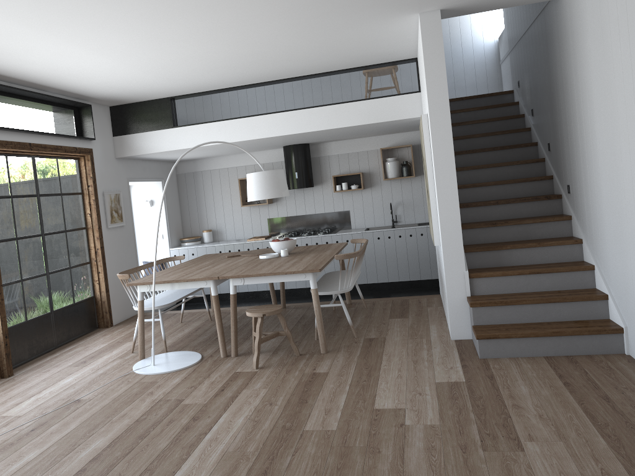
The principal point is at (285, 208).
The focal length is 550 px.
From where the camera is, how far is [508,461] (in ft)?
8.88

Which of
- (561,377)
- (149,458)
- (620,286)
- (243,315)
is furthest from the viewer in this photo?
(243,315)

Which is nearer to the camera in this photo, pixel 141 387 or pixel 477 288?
pixel 141 387

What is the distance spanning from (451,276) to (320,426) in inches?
79.3

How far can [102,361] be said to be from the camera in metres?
5.35

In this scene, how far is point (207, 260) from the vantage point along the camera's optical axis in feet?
21.2

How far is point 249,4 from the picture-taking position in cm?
403

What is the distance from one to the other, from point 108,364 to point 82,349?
2.89ft

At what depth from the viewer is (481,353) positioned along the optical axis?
4229 millimetres

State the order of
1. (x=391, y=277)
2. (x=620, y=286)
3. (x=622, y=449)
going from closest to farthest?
(x=622, y=449) < (x=620, y=286) < (x=391, y=277)

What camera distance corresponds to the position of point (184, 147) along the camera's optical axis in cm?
714

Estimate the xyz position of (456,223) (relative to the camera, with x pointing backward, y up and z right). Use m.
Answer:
(-4.73, -0.13, 1.47)

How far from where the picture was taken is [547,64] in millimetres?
5402

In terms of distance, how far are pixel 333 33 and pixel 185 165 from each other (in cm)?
474

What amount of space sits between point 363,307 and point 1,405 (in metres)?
3.79

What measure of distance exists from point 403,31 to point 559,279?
2.65 meters

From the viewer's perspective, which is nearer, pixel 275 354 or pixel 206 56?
pixel 275 354

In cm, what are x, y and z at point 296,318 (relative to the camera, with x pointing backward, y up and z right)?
(-625, -125, 12)

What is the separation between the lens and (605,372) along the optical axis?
369 cm

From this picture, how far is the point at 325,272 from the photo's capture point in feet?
26.8

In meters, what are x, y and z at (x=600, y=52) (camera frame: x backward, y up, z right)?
(-3.94, 1.13, 2.26)

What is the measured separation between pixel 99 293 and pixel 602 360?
5.44m

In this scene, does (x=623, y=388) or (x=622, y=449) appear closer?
(x=622, y=449)
